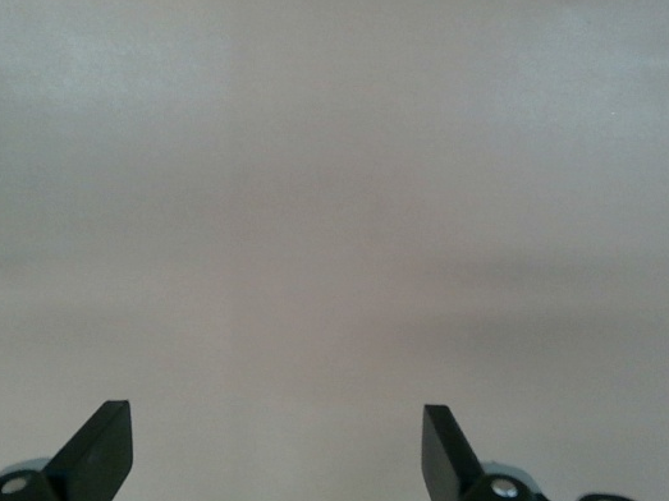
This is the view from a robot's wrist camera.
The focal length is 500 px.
1. Work out how far pixel (329,368) is from the camera's viewpoint. A rough figure will do.
around 60 cm
2. Pixel (380,332) vs pixel (105,465), which is nearer the lens?
pixel (105,465)
3. What depth does the camera see pixel (214,61) at? A rough figure will do.
around 53 cm
4. What distance is there between pixel (404,479) and pixel (214,61)? A rough figure will do.
around 55 cm
5. What's the z-distance of pixel (404,479) from the camera? A rough figure will do.
around 64 cm
6. Quick check: how far is pixel (523,156) from pixel (105,465)? A rough figure will do.
around 54 cm
